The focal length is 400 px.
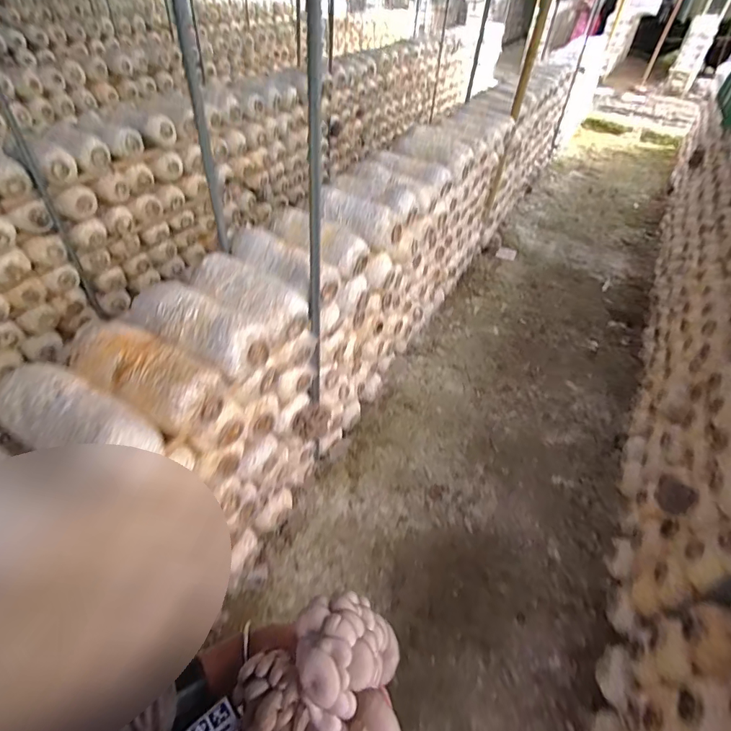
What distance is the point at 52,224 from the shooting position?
152.1 centimetres

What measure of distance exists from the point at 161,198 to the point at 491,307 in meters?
1.840

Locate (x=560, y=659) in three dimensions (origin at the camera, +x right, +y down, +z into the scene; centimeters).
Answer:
(56.2, 85.2, 118.0)

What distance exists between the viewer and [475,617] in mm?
1261

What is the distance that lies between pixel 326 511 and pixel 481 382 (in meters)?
0.977

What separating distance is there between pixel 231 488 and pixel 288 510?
40.0cm

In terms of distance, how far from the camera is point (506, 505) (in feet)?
4.952

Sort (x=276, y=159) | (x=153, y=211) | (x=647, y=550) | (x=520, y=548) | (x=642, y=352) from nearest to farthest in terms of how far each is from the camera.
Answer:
(x=647, y=550) < (x=520, y=548) < (x=153, y=211) < (x=642, y=352) < (x=276, y=159)

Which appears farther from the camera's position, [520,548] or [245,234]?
[520,548]

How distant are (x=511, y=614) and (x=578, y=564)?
1.008 feet

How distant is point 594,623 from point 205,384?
1.346m

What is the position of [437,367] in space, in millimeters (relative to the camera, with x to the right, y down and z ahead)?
(360, 10, 2031)

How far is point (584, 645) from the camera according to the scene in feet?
3.954

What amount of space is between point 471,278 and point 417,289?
2.907ft

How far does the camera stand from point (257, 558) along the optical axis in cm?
129.3

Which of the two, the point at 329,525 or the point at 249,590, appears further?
the point at 329,525

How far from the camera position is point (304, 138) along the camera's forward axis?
8.334 feet

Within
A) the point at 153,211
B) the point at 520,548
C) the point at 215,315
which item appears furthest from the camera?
the point at 153,211

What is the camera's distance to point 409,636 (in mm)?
1197

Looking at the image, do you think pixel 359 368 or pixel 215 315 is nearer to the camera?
pixel 215 315

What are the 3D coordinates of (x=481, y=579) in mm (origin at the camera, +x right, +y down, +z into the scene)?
(383, 709, 1340)

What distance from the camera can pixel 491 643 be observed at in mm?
1207

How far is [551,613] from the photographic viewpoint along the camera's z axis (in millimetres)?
1269
